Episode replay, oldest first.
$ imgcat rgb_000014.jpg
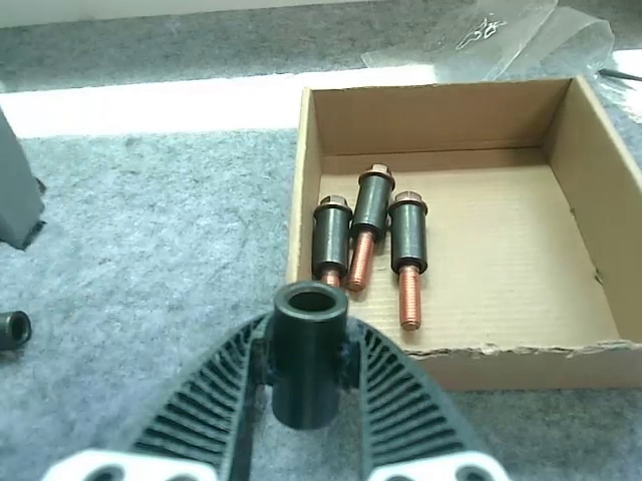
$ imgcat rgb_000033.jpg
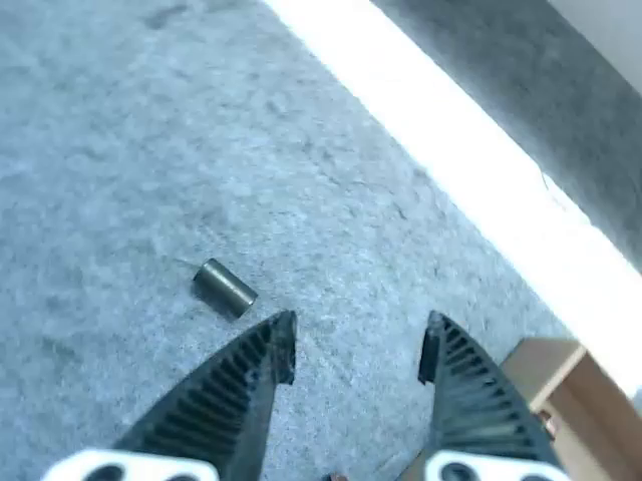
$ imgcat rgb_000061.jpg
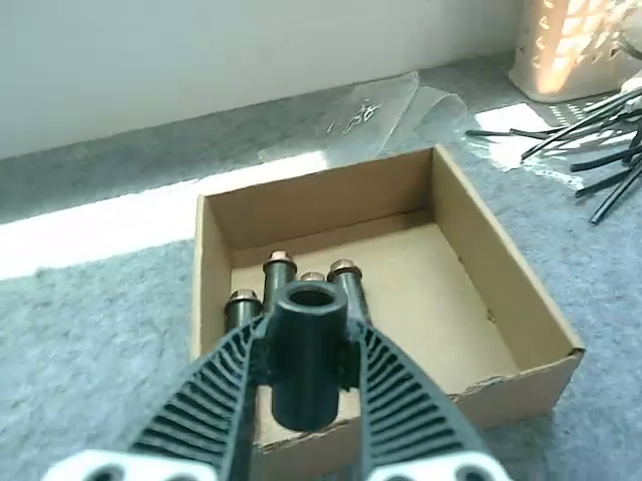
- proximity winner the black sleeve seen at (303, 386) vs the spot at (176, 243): the black sleeve seen at (303, 386)
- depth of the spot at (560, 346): 7.3 in
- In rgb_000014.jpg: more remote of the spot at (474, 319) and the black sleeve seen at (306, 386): the spot at (474, 319)
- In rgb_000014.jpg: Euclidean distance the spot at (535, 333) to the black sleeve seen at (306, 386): 5.5 in
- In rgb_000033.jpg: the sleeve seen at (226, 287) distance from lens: 10.0 in
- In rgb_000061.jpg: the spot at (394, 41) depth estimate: 17.8 in
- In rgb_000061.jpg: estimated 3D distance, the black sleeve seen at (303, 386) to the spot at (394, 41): 16.4 in
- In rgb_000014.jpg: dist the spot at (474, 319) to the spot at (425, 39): 10.0 in
